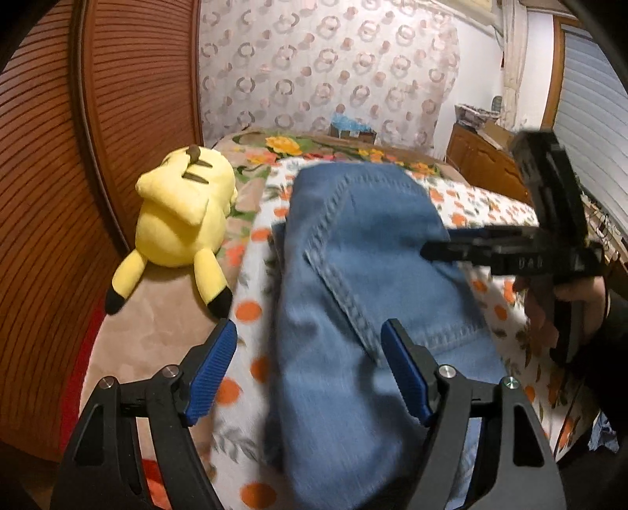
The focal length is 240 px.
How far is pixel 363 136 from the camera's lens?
1698 mm

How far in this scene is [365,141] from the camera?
1.704 m

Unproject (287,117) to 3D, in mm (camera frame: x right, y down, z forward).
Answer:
(-160, -1209, 1770)

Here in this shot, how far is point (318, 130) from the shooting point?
73.04 inches

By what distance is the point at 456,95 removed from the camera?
150.4cm

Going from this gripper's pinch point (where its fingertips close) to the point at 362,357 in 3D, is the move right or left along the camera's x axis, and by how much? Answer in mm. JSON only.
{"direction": "right", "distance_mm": 30}

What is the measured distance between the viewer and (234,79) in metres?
1.493

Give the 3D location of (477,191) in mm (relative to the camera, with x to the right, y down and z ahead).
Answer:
(359, -150, 403)

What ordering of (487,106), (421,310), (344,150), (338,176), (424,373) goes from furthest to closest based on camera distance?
(487,106) > (344,150) > (338,176) > (421,310) > (424,373)

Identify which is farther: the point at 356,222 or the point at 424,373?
the point at 356,222

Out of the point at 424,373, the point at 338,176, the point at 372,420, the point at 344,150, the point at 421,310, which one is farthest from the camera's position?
the point at 344,150

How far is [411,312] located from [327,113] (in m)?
2.057

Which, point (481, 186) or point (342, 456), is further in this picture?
point (481, 186)

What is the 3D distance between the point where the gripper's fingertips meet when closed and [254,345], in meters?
0.056

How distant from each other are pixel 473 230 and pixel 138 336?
547 millimetres

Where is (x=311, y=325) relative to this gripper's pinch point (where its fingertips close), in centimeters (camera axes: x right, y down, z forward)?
(0.3, -0.1, -0.4)

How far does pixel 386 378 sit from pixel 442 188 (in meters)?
0.387

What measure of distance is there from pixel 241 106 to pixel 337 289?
210.0 centimetres

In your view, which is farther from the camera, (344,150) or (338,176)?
(344,150)

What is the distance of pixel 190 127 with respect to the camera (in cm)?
91.8

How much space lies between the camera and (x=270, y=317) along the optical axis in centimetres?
18.1

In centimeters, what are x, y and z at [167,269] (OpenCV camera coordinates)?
(-32.2, 1.6, 49.8)

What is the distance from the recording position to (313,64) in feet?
4.730

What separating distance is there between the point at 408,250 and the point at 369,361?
9.2cm

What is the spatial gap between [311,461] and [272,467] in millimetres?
52

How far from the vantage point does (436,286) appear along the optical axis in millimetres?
160

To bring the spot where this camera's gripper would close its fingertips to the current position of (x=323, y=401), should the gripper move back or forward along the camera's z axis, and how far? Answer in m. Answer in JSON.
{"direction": "back", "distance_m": 0.030}
